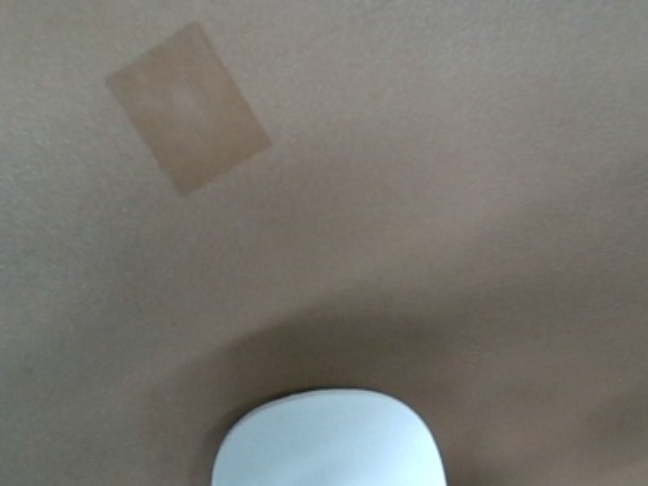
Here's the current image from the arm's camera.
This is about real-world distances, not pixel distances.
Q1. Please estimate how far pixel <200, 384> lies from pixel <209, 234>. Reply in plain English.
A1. Straight-line distance, pixel <200, 384> to pixel <209, 234>: 3.8 centimetres.

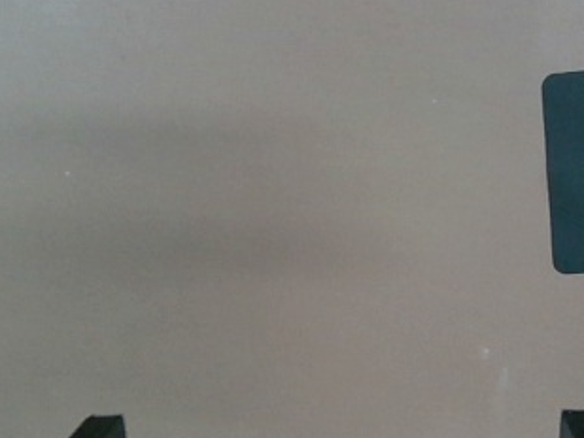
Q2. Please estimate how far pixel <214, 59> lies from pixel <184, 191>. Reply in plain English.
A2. Straight-line distance, pixel <214, 59> to pixel <184, 191>: 11.2 centimetres.

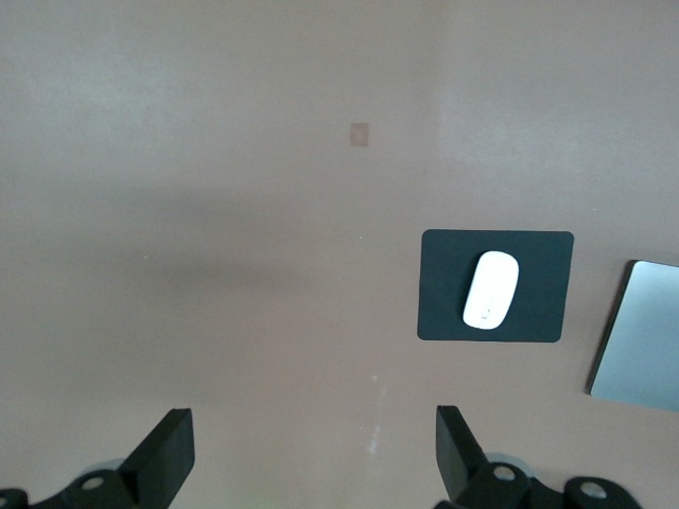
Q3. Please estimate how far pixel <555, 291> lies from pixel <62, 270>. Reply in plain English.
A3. Straight-line distance, pixel <555, 291> to pixel <62, 270>: 71.1 centimetres.

